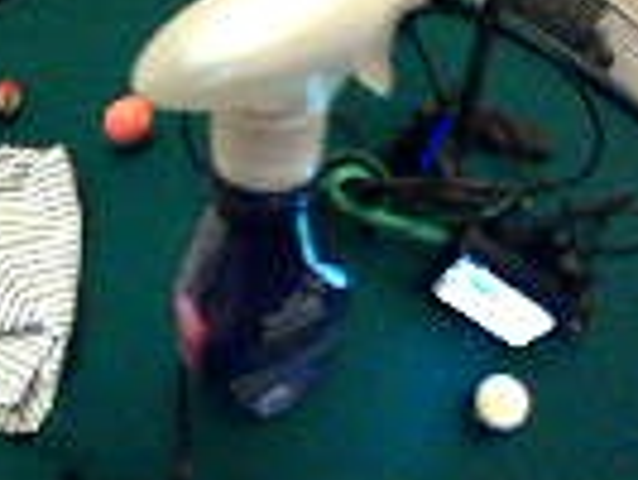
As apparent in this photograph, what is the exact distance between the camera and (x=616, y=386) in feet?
1.10

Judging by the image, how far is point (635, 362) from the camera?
0.36 metres

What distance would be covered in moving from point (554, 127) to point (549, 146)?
0.287 ft

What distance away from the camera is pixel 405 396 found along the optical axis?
1.009 ft

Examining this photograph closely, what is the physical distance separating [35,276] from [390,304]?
350 millimetres

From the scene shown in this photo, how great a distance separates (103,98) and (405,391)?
1.830 ft

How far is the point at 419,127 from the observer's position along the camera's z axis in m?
0.45

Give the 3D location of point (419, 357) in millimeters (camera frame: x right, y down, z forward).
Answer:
(98, 110, 331)

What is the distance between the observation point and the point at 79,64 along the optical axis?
0.53 m

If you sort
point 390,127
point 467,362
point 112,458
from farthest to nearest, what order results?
point 390,127
point 467,362
point 112,458

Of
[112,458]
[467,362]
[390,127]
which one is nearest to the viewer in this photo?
[112,458]

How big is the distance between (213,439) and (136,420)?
7.0 cm

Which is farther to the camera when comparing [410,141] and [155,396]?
[410,141]

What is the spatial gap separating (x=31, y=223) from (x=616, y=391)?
0.69 metres

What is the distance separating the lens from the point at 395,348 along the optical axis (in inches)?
13.14

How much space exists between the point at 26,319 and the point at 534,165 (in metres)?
0.68

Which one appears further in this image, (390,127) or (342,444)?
(390,127)

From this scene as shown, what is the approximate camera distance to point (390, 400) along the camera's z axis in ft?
1.00

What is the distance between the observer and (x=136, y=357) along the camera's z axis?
29.3 centimetres

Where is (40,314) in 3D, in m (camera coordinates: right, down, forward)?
(-0.251, 0.051, 0.273)

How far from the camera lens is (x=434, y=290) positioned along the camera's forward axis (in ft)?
1.19

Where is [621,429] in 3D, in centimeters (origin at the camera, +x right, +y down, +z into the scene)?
(36.5, 19.7, 30.5)

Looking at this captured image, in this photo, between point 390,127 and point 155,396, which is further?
point 390,127
